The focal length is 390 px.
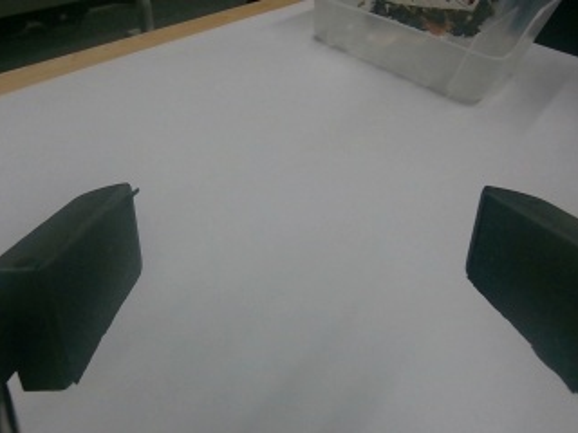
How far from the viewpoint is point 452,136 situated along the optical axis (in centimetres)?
36.2

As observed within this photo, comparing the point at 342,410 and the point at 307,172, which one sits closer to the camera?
the point at 342,410

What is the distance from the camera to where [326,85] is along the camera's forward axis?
1.314 ft

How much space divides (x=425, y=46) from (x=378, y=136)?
0.123m

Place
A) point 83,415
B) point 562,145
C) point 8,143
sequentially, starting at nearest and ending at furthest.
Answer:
point 83,415
point 8,143
point 562,145

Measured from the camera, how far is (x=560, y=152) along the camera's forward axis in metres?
0.363

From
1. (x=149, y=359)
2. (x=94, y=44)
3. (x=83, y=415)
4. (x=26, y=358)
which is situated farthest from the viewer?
(x=94, y=44)

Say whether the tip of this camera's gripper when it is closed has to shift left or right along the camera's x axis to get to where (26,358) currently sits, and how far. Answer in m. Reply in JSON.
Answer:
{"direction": "left", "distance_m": 0.046}

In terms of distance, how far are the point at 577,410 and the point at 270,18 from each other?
19.77 inches

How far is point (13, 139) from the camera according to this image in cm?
29.2

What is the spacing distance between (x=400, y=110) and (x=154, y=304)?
291mm

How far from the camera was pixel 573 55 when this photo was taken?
56.4cm

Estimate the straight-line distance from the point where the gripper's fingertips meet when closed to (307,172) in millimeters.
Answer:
198

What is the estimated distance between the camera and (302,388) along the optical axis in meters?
0.190

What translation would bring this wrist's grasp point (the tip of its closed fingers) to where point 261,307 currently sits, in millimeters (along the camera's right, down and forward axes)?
(-17, 55, 110)

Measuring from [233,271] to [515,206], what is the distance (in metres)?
0.172

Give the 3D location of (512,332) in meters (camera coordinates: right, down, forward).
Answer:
(0.127, 0.066, 0.225)

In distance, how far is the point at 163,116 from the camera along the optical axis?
1.096ft

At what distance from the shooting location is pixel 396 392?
0.194m

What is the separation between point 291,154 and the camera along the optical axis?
31.6 cm

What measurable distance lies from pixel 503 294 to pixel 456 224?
206 mm

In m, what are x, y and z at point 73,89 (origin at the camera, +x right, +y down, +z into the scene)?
(-0.196, -0.116, 0.348)

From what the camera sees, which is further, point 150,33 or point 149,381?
point 150,33

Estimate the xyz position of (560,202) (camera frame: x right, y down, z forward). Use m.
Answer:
(0.213, -0.011, 0.312)

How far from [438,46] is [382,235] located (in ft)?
0.756

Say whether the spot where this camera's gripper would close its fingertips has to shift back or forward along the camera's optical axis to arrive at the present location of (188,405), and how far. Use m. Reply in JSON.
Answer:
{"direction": "forward", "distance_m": 0.071}

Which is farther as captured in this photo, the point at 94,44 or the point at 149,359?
the point at 94,44
